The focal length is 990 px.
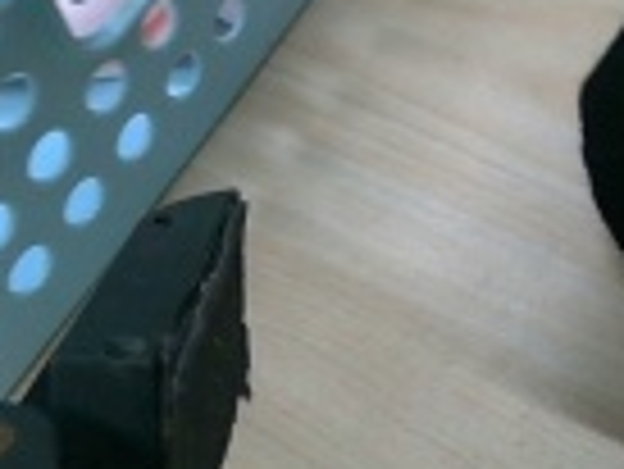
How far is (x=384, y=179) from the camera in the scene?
0.194m

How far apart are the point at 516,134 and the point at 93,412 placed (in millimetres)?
137

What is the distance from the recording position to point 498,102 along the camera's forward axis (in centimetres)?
19.8

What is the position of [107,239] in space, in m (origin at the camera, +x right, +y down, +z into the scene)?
(-0.038, 0.001, 0.189)

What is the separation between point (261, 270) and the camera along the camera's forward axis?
19.0cm

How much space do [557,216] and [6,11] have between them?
10.3 centimetres

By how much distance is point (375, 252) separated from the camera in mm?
187

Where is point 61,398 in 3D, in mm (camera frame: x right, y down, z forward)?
(-18, 12, 73)

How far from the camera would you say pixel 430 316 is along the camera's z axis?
0.180 meters

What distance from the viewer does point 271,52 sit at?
21.3 cm

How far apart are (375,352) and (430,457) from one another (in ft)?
0.070

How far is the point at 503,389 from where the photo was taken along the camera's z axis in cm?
17.1

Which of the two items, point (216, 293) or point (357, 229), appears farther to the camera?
point (357, 229)

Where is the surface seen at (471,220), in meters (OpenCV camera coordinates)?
(0.031, -0.003, 0.187)

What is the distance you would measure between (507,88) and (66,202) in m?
0.089

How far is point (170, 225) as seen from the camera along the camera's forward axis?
0.097 metres

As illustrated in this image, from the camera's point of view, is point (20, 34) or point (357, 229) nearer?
point (20, 34)

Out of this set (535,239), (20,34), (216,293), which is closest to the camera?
(216,293)

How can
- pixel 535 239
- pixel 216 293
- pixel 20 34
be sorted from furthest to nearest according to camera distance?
pixel 535 239 → pixel 20 34 → pixel 216 293

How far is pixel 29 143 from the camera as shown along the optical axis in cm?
15.6

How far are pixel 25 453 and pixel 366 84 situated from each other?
0.490ft

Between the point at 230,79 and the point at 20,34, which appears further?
the point at 230,79

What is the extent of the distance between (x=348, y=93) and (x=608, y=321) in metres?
0.071
